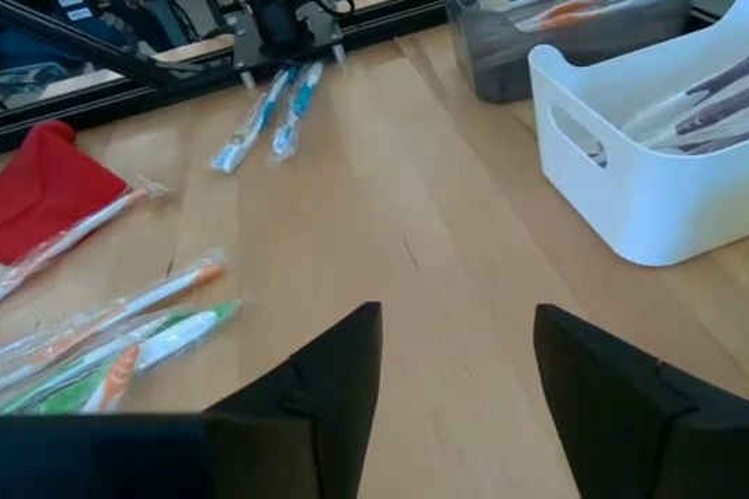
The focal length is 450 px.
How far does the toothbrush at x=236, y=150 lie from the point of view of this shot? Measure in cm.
39.5
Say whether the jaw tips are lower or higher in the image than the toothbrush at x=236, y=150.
lower
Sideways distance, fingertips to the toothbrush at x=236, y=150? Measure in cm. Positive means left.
17.3
